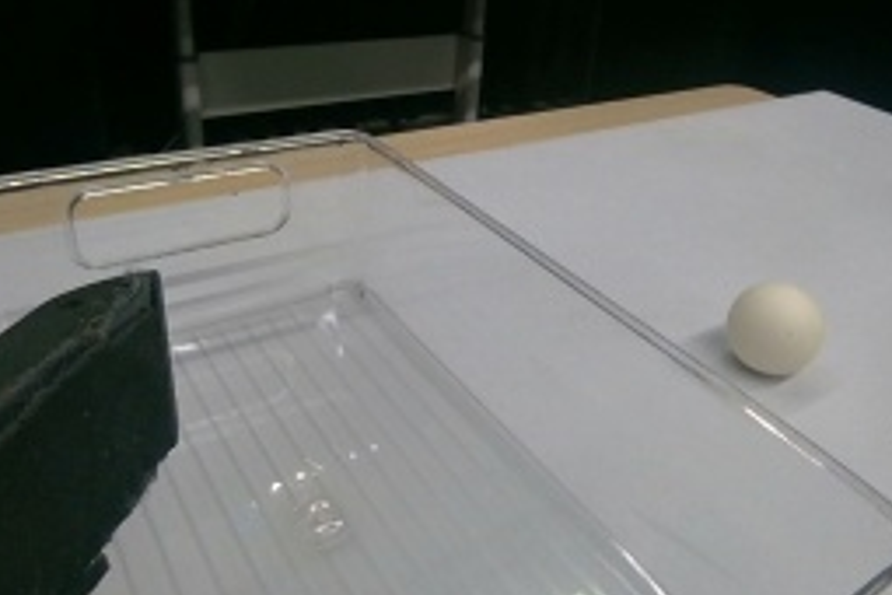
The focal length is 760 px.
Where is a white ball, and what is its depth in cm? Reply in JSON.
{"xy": [778, 323], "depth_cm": 31.4}
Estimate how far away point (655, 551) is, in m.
0.233
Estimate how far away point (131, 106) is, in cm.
176.2
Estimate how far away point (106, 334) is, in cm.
7.2
